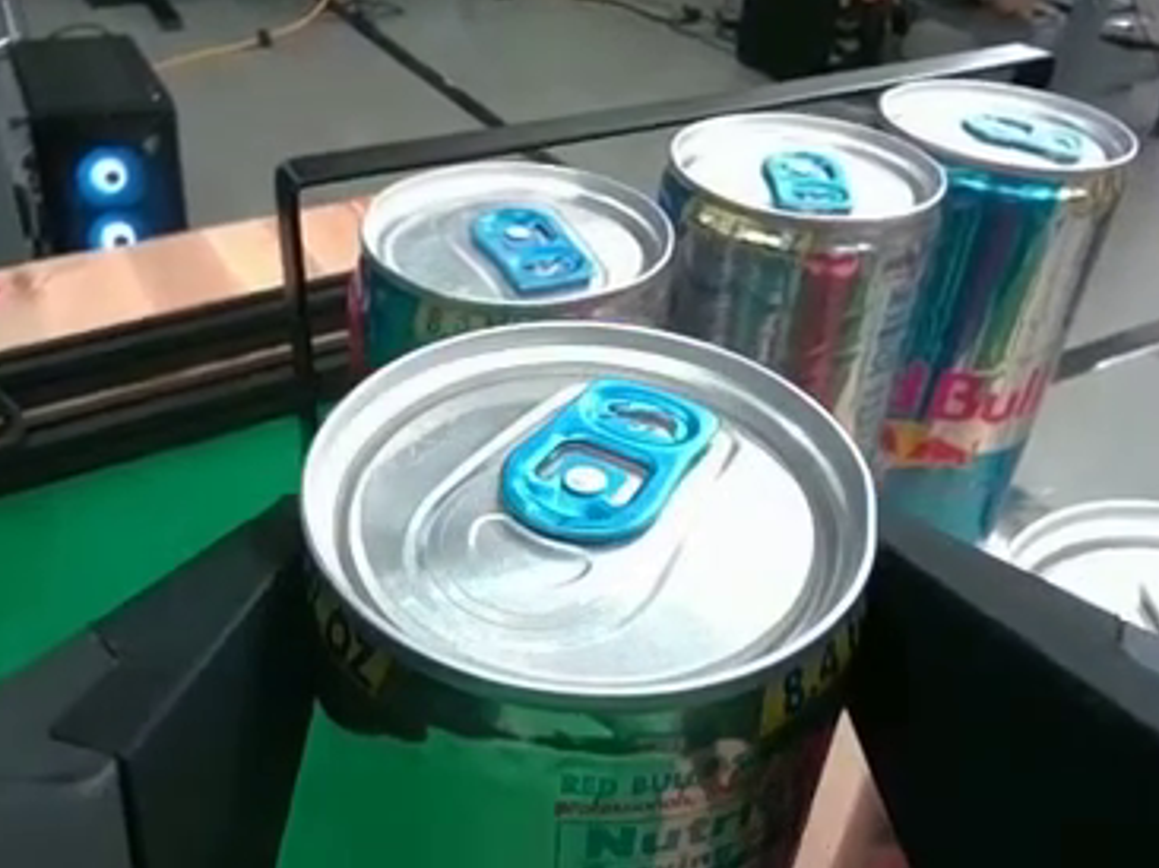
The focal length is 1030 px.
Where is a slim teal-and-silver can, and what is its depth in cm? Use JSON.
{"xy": [508, 242], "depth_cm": 16.5}
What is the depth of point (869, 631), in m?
0.09
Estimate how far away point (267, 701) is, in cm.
8.3
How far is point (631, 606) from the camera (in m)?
0.08
